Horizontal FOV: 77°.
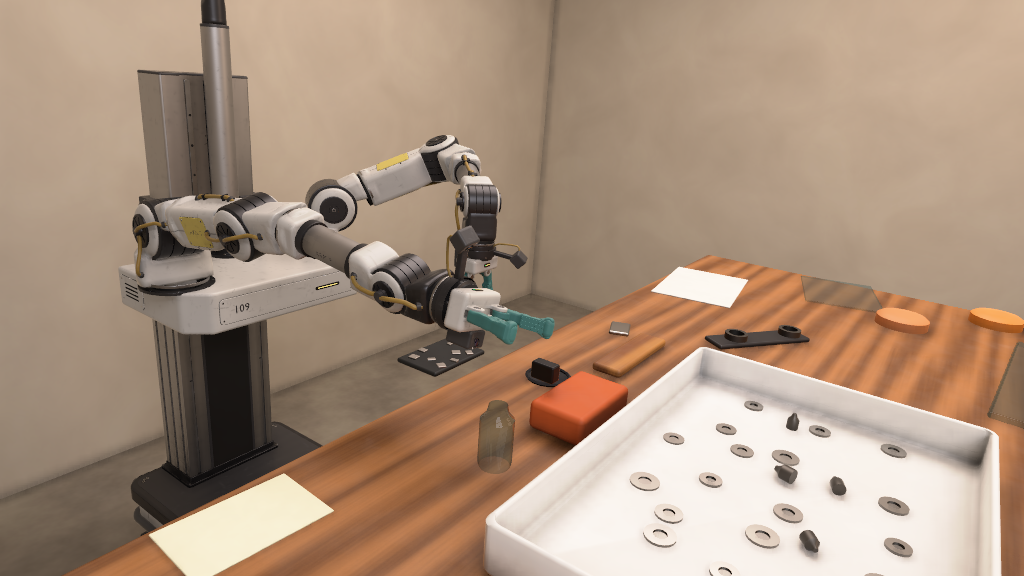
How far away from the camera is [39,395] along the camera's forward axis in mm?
1802

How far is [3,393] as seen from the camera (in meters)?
1.73

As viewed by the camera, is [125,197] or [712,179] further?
[712,179]

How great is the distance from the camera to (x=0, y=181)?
161.6 centimetres

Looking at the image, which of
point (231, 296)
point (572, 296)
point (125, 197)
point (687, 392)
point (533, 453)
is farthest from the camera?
point (572, 296)

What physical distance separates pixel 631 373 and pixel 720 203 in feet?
7.42

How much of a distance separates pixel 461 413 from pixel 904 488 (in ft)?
1.76

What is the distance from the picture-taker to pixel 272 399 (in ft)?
7.92

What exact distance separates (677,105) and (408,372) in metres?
1.76

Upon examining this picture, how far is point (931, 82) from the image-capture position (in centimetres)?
249.5

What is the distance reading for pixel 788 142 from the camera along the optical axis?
283.6 centimetres

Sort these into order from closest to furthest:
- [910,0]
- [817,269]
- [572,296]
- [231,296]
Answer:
[231,296]
[910,0]
[817,269]
[572,296]

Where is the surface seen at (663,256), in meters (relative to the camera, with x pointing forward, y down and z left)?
(3.290, -0.160, -0.768)

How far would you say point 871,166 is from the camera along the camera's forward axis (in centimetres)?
267.1

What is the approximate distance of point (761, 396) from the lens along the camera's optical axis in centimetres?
95.4

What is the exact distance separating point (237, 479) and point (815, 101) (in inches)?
102.04

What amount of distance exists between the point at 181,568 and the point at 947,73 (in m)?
2.91

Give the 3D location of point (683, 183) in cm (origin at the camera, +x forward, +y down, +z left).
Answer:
(314.9, -50.7, -83.2)

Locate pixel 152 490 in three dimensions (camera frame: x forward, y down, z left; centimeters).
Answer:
(148.0, 46.2, 81.9)

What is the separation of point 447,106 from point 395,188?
154.3 cm

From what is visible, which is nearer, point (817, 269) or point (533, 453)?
point (533, 453)

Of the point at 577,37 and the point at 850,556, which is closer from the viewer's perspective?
the point at 850,556

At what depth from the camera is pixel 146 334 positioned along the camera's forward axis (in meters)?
2.01
